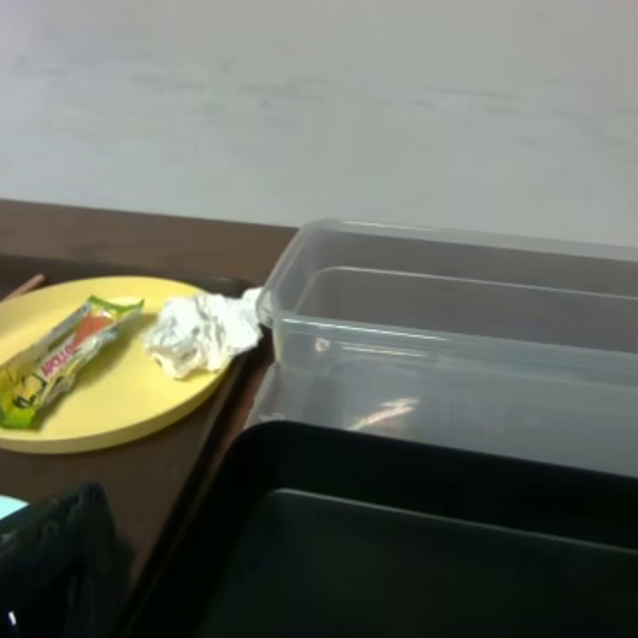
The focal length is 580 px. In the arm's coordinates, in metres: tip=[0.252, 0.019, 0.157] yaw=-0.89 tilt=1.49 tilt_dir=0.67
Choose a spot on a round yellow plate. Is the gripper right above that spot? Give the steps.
Round yellow plate: at (126, 403)
Where the gripper would land: below the picture
Error right in the picture: about -0.152 m
Error up in the picture: about 0.216 m
Picture right, in the arm's axes = (cos(yaw), sin(yaw)) = (cos(-0.89), sin(-0.89)) = (0.629, -0.777)
Picture up, in the arm's axes = (-sin(yaw), cos(yaw)) = (0.777, 0.629)
Move = error right * picture right + error up * picture up = -0.152 * (0.629, -0.777) + 0.216 * (0.777, 0.629) = (0.072, 0.254) m
Goal = tip + move = (0.252, 0.019) + (0.072, 0.254) = (0.324, 0.273) m
Distance to move = sqrt(0.072^2 + 0.254^2) = 0.264 m
Lined up (within 0.02 m)? 0.264 >= 0.02, so no
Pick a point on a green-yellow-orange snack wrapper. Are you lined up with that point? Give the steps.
Green-yellow-orange snack wrapper: at (54, 360)
Where the gripper would land: below the picture
Error right in the picture: about -0.202 m
Error up in the picture: about 0.235 m
Picture right, in the arm's axes = (cos(yaw), sin(yaw)) = (cos(-0.89), sin(-0.89)) = (0.629, -0.777)
Picture up, in the arm's axes = (-sin(yaw), cos(yaw)) = (0.777, 0.629)
Move = error right * picture right + error up * picture up = -0.202 * (0.629, -0.777) + 0.235 * (0.777, 0.629) = (0.056, 0.305) m
Goal = tip + move = (0.252, 0.019) + (0.056, 0.305) = (0.308, 0.324) m
Distance to move = sqrt(0.056^2 + 0.305^2) = 0.310 m
Lined up (within 0.02 m)? 0.310 >= 0.02, so no
